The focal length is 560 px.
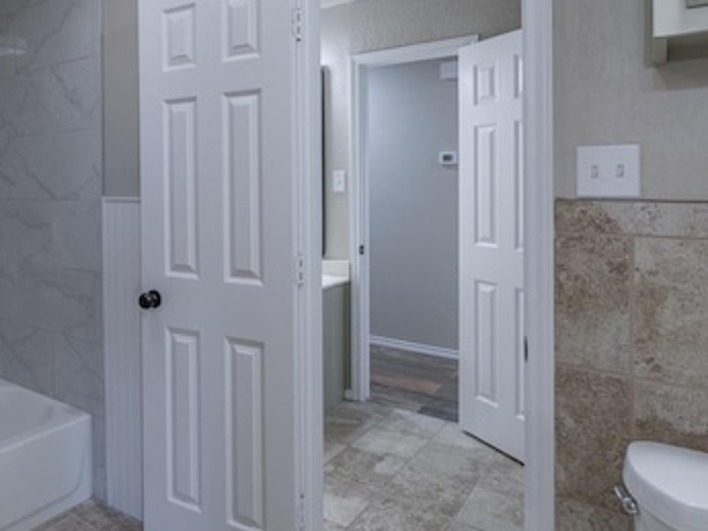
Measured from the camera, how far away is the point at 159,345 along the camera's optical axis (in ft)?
6.21

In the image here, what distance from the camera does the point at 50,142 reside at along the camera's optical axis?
2249 millimetres

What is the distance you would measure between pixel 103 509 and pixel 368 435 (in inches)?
53.8

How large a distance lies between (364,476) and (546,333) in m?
1.53

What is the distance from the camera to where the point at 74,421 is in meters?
2.22

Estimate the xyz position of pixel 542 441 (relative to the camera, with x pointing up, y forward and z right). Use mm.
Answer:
(-393, 1459, 410)

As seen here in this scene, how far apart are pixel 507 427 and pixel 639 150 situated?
1902mm

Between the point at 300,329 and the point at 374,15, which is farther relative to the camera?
the point at 374,15

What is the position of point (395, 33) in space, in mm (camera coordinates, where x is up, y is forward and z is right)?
(1334, 3194, 223)

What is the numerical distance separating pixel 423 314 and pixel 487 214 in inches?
68.7

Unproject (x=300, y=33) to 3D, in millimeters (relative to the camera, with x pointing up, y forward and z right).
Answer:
(681, 1582, -157)

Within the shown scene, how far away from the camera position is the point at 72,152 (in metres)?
2.18

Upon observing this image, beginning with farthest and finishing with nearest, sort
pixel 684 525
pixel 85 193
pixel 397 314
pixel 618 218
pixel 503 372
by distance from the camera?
pixel 397 314 → pixel 503 372 → pixel 85 193 → pixel 618 218 → pixel 684 525

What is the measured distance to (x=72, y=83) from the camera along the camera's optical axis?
213cm

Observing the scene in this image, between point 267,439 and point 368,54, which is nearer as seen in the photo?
point 267,439

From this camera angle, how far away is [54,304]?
91.8 inches

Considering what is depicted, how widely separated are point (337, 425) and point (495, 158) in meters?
1.62

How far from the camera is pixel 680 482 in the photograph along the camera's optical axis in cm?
113

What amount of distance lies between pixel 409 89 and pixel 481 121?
161cm

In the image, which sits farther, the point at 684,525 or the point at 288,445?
the point at 288,445

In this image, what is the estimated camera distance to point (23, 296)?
245 centimetres

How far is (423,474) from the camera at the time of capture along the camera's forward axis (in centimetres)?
275

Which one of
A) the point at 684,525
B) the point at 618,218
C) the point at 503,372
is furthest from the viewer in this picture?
the point at 503,372
